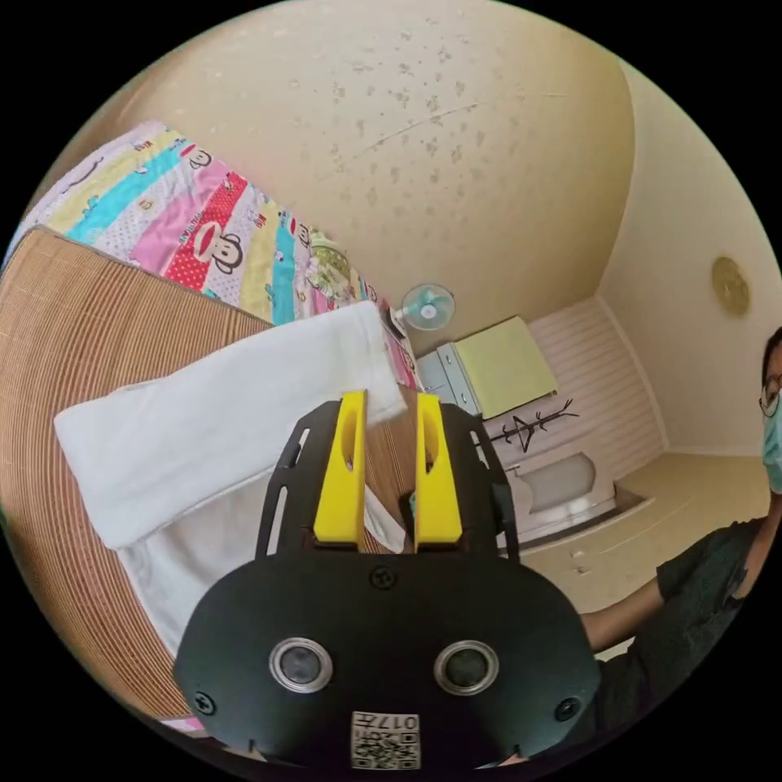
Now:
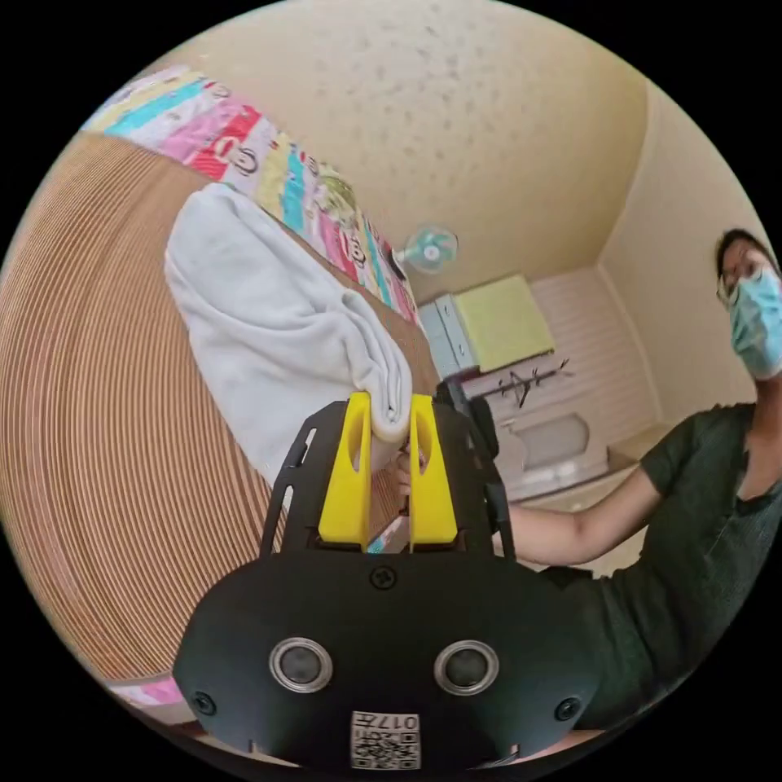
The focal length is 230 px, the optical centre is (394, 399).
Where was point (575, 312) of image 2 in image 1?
[576, 349]
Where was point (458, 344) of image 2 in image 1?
[460, 392]
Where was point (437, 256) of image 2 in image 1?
[433, 315]
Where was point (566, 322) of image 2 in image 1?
[567, 361]
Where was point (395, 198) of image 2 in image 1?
[389, 258]
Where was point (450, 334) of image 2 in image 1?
[452, 382]
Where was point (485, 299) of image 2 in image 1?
[485, 345]
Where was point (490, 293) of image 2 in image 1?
[490, 339]
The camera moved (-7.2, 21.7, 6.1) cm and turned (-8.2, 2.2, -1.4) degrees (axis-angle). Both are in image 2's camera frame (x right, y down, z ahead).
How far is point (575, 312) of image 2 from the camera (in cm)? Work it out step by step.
Same point in image 1: (576, 349)
Lens distortion: too large to triangulate
Estimated depth ≈ 251.1 cm
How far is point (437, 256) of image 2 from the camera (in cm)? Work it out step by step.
Same point in image 1: (433, 315)
Lens distortion: too large to triangulate
Estimated depth ≈ 159.5 cm
